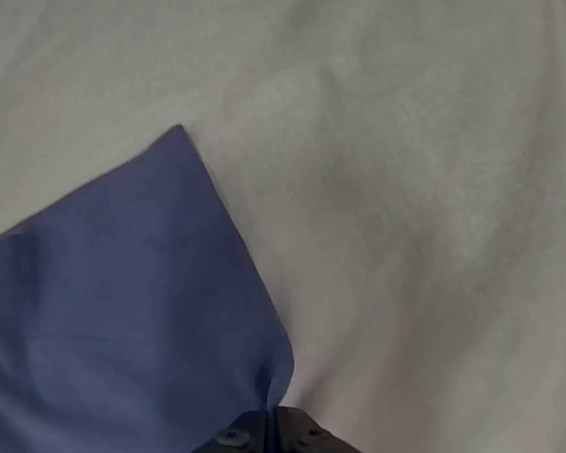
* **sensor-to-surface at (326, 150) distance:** 14.7 cm
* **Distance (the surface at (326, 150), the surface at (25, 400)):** 16.0 cm
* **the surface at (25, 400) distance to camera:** 10.9 cm
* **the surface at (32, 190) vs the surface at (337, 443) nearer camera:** The surface at (337, 443)
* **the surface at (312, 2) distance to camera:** 19.9 cm
